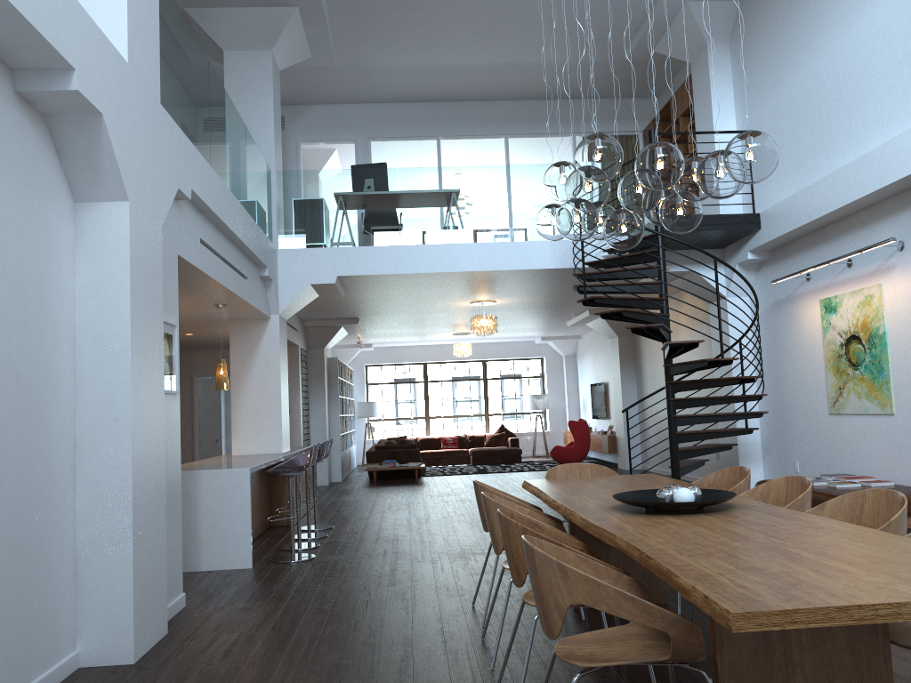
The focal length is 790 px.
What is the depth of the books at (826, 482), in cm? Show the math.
Opposite edges: (812, 483), (839, 481)
Physical span ≈ 24.4 cm
Span in the image = sqrt((839 - 812)^2 + (483 - 481)^2) = 27 px
Depth = focal length * physical span / span in the image = 790 * 24.4 / 27 = 713.9 cm
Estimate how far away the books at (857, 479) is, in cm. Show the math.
Opposite edges: (833, 478), (875, 479)
Physical span ≈ 38.6 cm
Span in the image = sqrt((875 - 833)^2 + (479 - 478)^2) = 42 px
Depth = focal length * physical span / span in the image = 790 * 38.6 / 42 = 726.0 cm
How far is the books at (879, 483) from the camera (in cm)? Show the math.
Opposite edges: (860, 483), (894, 484)
Physical span ≈ 30.7 cm
Span in the image = sqrt((894 - 860)^2 + (484 - 483)^2) = 34 px
Depth = focal length * physical span / span in the image = 790 * 30.7 / 34 = 713.3 cm
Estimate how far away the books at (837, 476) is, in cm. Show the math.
Opposite edges: (819, 476), (854, 476)
Physical span ≈ 33.5 cm
Span in the image = 854 - 819 = 35 px
Depth = focal length * physical span / span in the image = 790 * 33.5 / 35 = 756.1 cm
